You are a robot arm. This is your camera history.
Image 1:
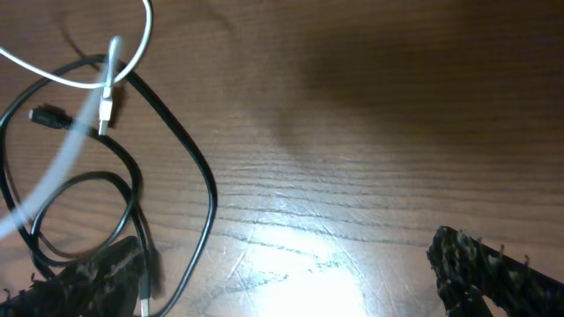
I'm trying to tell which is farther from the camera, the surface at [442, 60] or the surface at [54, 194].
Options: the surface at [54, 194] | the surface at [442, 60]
the surface at [54, 194]
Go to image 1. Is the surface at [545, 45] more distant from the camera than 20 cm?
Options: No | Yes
No
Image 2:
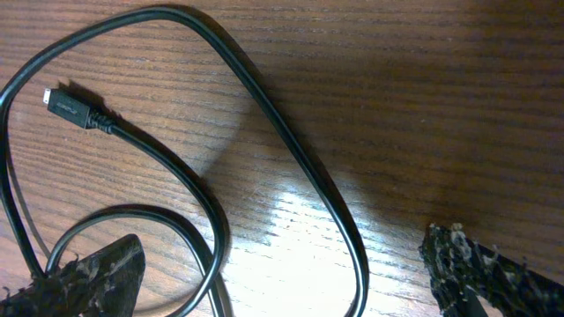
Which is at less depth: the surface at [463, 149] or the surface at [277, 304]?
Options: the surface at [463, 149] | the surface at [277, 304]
the surface at [463, 149]
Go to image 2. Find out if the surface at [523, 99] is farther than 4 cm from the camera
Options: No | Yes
Yes
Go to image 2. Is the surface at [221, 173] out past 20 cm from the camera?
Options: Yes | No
No
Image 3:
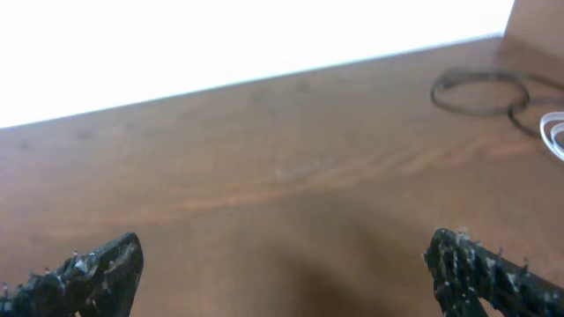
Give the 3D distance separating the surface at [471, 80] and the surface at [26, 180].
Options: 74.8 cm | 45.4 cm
74.8 cm
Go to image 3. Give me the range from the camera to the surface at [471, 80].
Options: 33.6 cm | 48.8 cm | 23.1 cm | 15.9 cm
48.8 cm
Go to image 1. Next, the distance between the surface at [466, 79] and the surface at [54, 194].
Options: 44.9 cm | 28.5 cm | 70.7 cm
28.5 cm
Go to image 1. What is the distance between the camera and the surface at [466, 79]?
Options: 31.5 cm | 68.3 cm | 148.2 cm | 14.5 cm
14.5 cm
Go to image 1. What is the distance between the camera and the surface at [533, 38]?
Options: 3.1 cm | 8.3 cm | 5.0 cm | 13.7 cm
13.7 cm
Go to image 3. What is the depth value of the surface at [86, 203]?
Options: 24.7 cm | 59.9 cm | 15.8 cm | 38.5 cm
38.5 cm
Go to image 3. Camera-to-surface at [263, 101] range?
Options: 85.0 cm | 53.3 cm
53.3 cm
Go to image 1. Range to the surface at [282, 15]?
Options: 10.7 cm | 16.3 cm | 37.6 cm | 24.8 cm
16.3 cm
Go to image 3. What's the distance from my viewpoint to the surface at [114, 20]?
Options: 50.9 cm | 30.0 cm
50.9 cm
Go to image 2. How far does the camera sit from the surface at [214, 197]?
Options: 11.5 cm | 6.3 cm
11.5 cm
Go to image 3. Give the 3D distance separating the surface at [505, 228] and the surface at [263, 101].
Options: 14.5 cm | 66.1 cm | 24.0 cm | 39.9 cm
39.9 cm
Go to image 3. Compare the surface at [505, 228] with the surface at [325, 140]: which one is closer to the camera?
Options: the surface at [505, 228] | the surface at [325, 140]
the surface at [505, 228]
